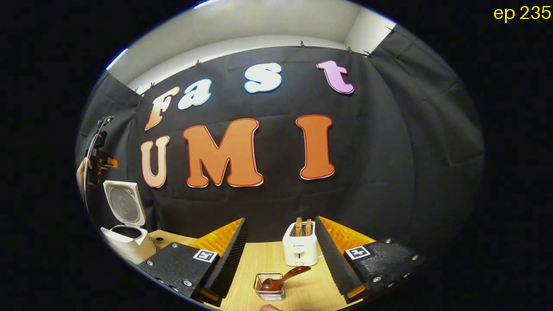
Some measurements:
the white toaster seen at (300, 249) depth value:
35.2 cm
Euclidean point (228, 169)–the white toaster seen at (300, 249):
42.6 cm
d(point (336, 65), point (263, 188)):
89.5 cm
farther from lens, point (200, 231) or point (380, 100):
point (380, 100)
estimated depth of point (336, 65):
60.9 cm
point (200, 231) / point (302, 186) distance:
53.8 cm
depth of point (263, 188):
52.7 cm
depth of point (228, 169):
52.1 cm
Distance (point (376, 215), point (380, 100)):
73.8 cm
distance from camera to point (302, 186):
53.7 cm
